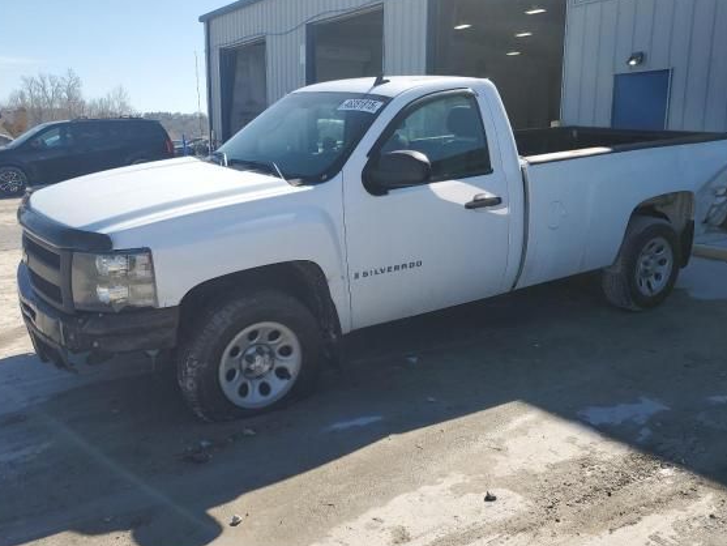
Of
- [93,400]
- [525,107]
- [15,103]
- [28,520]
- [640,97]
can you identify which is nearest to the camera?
[28,520]

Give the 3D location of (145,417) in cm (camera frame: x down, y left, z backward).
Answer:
(88, 133, -434)

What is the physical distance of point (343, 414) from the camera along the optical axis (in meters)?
4.34

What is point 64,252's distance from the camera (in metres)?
3.80

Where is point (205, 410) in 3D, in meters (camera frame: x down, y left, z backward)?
(0.79, 0.91, -4.08)

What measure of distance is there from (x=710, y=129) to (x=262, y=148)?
7.79m

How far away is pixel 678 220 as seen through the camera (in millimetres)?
6536

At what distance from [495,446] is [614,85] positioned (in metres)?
9.05

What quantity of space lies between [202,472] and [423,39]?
41.7 feet

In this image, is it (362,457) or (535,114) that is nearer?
(362,457)

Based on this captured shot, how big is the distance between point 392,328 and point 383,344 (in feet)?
1.20

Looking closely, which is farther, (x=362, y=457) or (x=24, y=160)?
(x=24, y=160)

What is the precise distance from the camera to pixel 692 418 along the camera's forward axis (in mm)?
4289

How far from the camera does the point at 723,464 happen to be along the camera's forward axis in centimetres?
375

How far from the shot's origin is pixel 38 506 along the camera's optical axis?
3.39m

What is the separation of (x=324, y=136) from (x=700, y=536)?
3.16m

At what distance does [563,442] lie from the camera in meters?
3.98

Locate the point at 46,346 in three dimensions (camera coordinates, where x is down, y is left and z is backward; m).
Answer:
(0.43, 1.87, -4.17)

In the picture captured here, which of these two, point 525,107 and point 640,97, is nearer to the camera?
point 640,97

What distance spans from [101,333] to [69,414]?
3.32ft

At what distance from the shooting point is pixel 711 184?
21.3 ft

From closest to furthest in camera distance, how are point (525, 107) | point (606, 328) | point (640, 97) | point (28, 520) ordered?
point (28, 520) → point (606, 328) → point (640, 97) → point (525, 107)

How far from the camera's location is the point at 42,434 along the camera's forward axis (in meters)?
4.15
